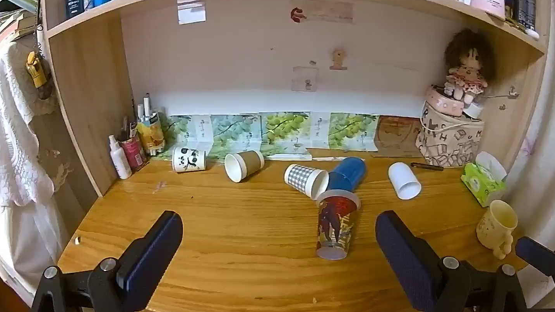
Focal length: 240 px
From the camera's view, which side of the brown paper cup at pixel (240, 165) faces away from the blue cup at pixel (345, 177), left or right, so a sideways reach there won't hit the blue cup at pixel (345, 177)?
left

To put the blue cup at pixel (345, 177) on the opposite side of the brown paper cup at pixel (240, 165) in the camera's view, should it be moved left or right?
left

